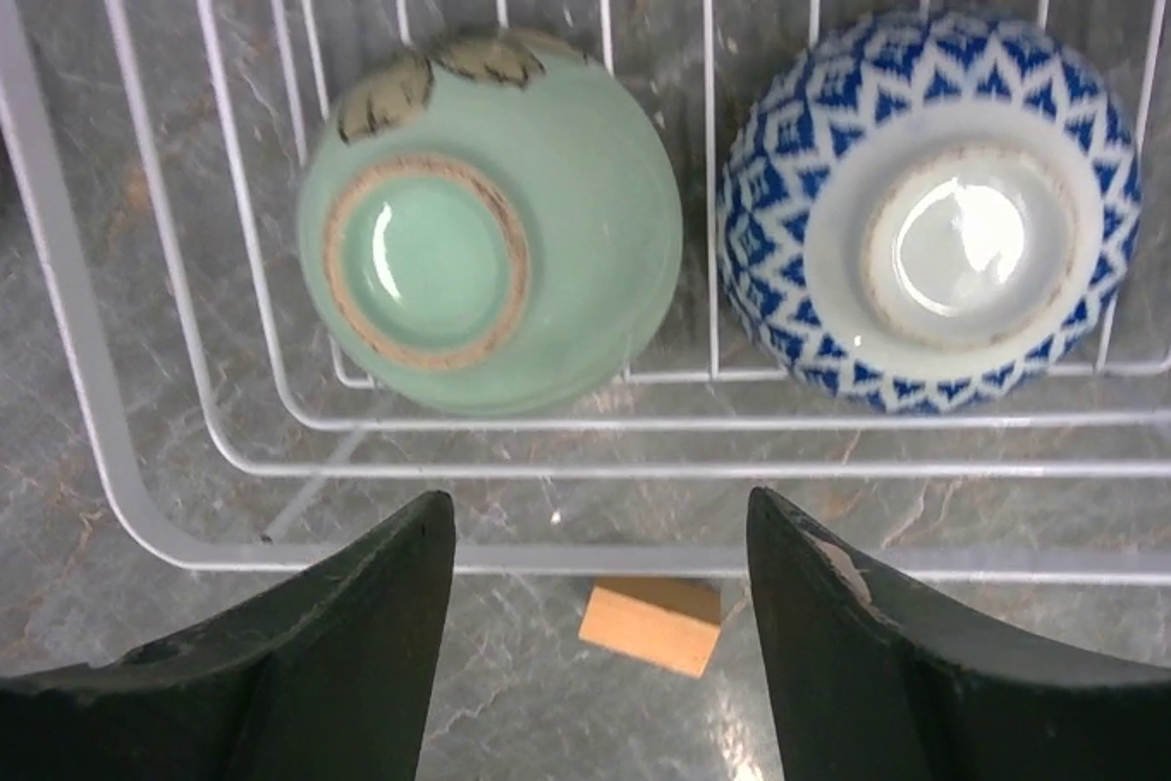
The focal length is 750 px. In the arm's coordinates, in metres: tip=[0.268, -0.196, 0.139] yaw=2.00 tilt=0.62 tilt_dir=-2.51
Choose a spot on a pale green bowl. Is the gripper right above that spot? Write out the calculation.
Pale green bowl: at (489, 246)
Spot straight below the gripper: (649, 369)
Offset right in the picture ≈ -0.031 m
Offset up in the picture ≈ 0.049 m
Picture right, in the arm's axes = (cos(yaw), sin(yaw)) = (cos(2.00), sin(2.00)) = (-0.416, 0.909)
Picture up, in the arm's axes = (-sin(yaw), cos(yaw)) = (-0.909, -0.416)
Move = offset right * picture right + offset up * picture up = -0.031 * (-0.416, 0.909) + 0.049 * (-0.909, -0.416) = (-0.032, -0.049) m
Goal = tip + move = (0.268, -0.196) + (-0.032, -0.049) = (0.236, -0.245) m
Distance to move = sqrt((-0.032)^2 + (-0.049)^2) = 0.059 m
Lined up (within 0.02 m)? 0.059 >= 0.02, so no
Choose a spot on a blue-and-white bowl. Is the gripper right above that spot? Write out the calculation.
Blue-and-white bowl: at (932, 210)
Spot straight below the gripper: (649, 369)
Offset right in the picture ≈ 0.071 m
Offset up in the picture ≈ 0.058 m
Picture right, in the arm's axes = (cos(yaw), sin(yaw)) = (cos(2.00), sin(2.00)) = (-0.416, 0.909)
Picture up, in the arm's axes = (-sin(yaw), cos(yaw)) = (-0.909, -0.416)
Move = offset right * picture right + offset up * picture up = 0.071 * (-0.416, 0.909) + 0.058 * (-0.909, -0.416) = (-0.082, 0.040) m
Goal = tip + move = (0.268, -0.196) + (-0.082, 0.040) = (0.186, -0.156) m
Distance to move = sqrt((-0.082)^2 + 0.040^2) = 0.091 m
Lined up (within 0.02 m)? 0.091 >= 0.02, so no
